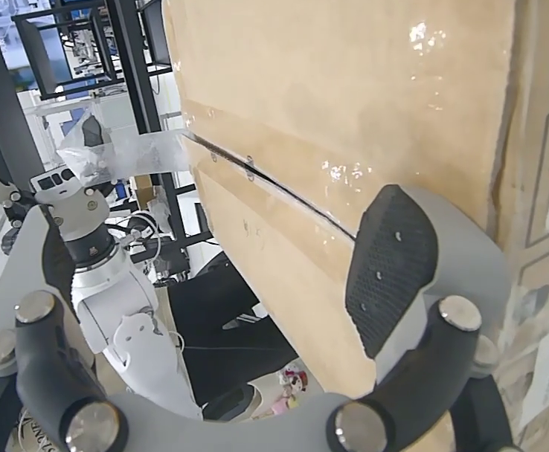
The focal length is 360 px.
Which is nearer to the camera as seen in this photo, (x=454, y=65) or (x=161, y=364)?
(x=454, y=65)

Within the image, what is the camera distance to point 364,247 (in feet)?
0.343

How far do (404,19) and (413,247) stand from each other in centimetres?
5.6

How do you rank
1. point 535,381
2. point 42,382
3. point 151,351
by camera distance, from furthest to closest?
point 151,351 > point 535,381 > point 42,382

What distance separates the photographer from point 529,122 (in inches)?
2.97

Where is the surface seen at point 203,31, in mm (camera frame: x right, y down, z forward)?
(-45, -117, 202)

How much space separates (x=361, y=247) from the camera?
106mm

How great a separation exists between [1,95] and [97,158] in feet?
1.946

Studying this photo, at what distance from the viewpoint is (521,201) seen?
0.280 feet

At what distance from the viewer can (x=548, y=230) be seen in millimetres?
95

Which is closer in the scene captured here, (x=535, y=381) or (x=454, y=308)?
(x=454, y=308)

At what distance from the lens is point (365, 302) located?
0.339 feet

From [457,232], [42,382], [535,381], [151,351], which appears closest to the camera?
[42,382]

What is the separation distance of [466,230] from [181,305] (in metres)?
0.958

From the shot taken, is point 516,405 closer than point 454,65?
No

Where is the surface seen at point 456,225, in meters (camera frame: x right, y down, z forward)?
(0.041, 0.000, 0.087)

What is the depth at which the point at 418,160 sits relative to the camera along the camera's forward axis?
0.328ft

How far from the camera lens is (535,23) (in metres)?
0.065

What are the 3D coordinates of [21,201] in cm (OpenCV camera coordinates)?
(-25.9, -2.1, 34.2)

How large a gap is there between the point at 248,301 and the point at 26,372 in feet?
3.253

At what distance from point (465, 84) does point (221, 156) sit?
0.197 m

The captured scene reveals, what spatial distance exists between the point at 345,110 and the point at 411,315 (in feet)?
0.224

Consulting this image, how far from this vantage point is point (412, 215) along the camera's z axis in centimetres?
9.2
